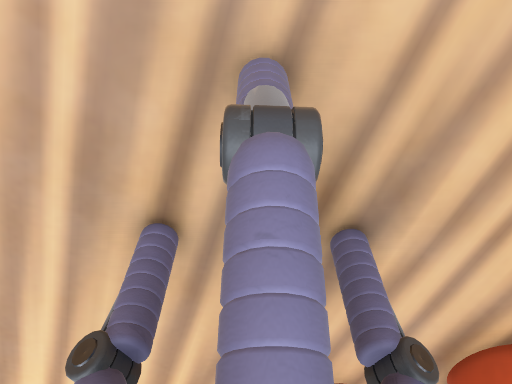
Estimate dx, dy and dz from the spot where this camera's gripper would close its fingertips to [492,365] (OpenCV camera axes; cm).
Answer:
(11.1, 7.6, 5.9)

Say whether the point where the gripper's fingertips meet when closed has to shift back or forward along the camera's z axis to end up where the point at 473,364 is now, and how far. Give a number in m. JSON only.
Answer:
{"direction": "forward", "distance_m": 0.065}

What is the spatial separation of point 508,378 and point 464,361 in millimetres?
21

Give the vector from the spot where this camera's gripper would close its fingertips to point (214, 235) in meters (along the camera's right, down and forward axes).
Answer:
(-0.016, 0.010, 0.019)

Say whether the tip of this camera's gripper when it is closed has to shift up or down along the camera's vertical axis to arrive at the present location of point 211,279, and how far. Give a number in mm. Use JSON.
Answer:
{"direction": "down", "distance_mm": 30}

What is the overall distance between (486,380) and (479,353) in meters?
0.013

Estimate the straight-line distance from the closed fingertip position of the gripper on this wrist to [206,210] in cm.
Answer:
2.1

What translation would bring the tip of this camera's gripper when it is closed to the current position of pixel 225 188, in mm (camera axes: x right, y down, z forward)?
(-11, -7, 6)

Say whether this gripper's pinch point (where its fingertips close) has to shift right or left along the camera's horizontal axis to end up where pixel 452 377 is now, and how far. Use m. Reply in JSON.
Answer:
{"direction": "right", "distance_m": 0.100}

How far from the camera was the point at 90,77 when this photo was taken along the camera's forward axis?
0.114m

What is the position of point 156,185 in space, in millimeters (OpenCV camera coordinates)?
(-34, -2, 136)

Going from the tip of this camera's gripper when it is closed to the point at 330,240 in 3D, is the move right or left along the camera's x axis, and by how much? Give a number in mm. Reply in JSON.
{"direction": "right", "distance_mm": 28}

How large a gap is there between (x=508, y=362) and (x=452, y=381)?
3.0cm

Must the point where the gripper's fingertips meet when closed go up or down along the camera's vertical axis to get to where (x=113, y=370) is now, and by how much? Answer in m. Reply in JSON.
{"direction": "down", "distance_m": 0.041}

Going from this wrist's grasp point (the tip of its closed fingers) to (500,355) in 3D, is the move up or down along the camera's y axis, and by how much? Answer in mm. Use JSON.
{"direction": "down", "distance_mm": 71}

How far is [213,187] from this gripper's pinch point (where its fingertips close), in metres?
0.018

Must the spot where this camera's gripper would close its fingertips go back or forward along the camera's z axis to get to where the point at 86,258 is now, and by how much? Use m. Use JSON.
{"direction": "forward", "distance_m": 0.026}

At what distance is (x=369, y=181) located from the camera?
0.136 meters

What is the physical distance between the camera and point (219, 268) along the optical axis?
0.527 ft

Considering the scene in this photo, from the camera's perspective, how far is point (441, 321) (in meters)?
0.182
